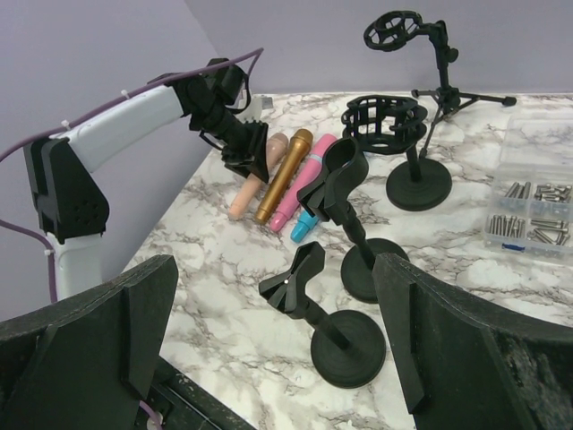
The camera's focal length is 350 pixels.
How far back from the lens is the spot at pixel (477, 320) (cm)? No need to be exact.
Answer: 8 centimeters
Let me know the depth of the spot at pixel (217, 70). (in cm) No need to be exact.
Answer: 61 centimeters
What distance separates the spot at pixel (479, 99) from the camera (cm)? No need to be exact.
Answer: 64 centimeters
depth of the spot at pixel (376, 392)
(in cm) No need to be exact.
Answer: 46 centimeters
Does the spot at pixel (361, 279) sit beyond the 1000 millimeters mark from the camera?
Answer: no
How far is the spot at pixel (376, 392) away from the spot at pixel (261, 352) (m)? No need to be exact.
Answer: 0.19 meters
